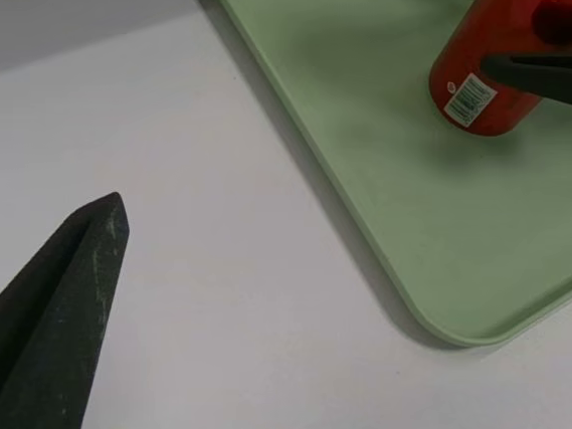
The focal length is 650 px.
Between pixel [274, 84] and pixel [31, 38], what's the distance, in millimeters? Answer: It comes to 120 mm.
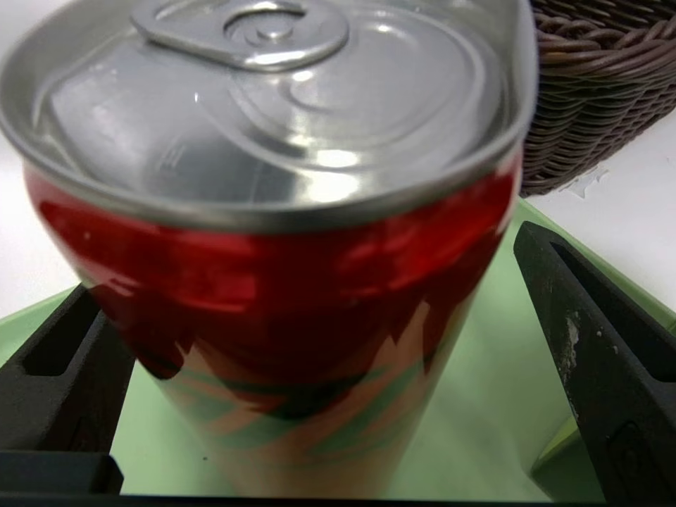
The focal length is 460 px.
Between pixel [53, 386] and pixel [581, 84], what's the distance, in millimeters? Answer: It comes to 180 mm.
